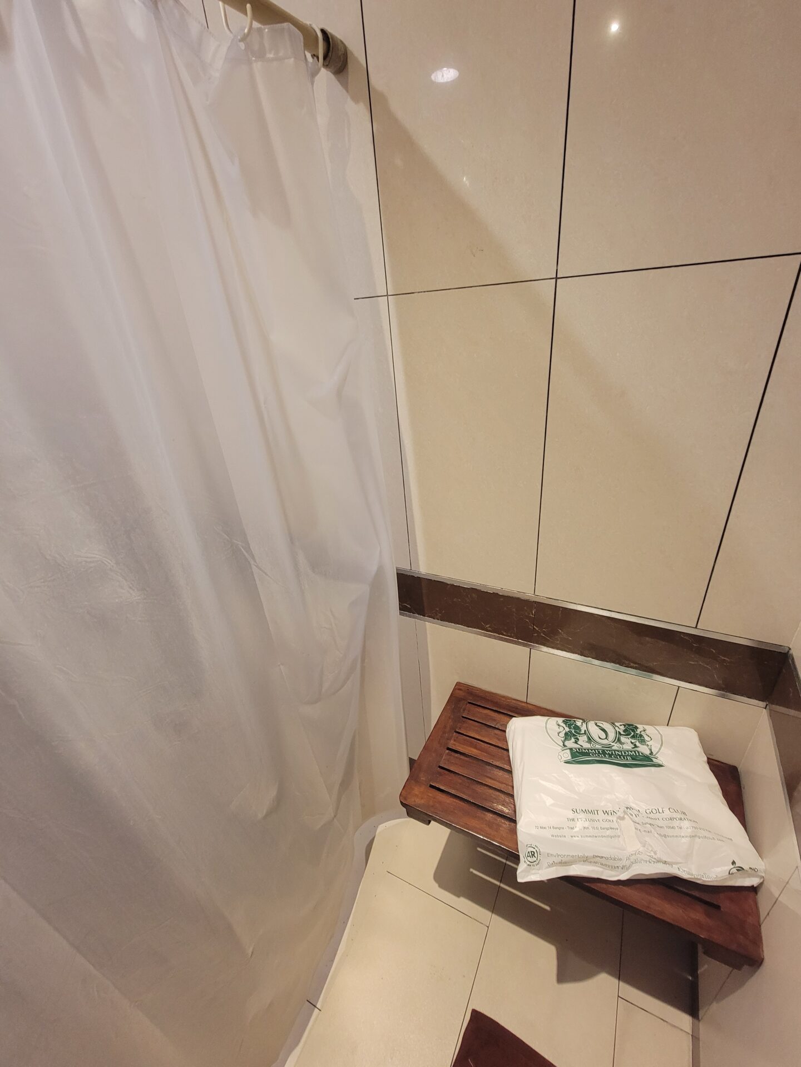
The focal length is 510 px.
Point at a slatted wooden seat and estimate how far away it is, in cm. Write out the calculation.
Pixel: (487, 814)
Edges: (426, 744), (760, 939)
Span in pixels = sqrt((760 - 426)**2 + (939 - 744)**2) = 387 px
Real span ~ 49.7 cm
Distance from the camera = focal length * real span / span in pixels = 510 * 49.7 / 387 = 65.5 cm
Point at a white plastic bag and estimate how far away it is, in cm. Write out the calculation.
Pixel: (622, 804)
Edges: (513, 768), (761, 860)
Span in pixels = sqrt((761 - 513)**2 + (860 - 768)**2) = 265 px
Real span ~ 30.8 cm
Distance from the camera = focal length * real span / span in pixels = 510 * 30.8 / 265 = 59.3 cm
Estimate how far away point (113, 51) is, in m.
0.405
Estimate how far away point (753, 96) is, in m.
0.421
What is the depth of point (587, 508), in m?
0.598
